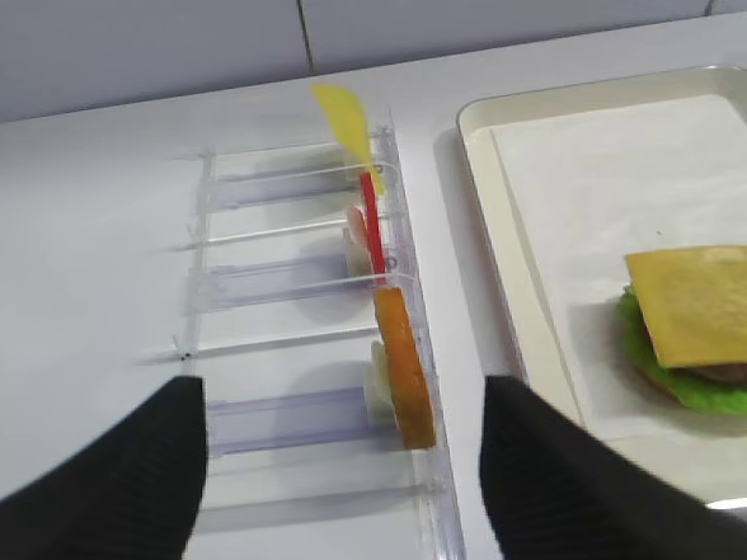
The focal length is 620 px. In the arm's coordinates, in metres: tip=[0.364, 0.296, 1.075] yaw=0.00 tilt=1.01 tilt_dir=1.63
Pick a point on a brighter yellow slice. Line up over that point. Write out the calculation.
Brighter yellow slice: pixel (691, 288)
Spot straight below the gripper: below the picture
Offset right in the picture ≈ 0.195 m
Offset up in the picture ≈ 0.168 m
Picture right, in the arm's axes = (cos(yaw), sin(yaw)) = (cos(0.00), sin(0.00)) = (1.000, 0.000)
Picture up, in the arm's axes = (-sin(yaw), cos(yaw)) = (0.000, 1.000)
Move = offset right * picture right + offset up * picture up = 0.195 * (1.000, 0.000) + 0.168 * (0.000, 1.000) = (0.195, 0.168) m
Target = tip + move = (0.364, 0.296) + (0.195, 0.168) = (0.559, 0.464) m
Distance to move = sqrt(0.195^2 + 0.168^2) = 0.257 m
Already lined up (within 0.02 m)? 0.257 >= 0.02, so no
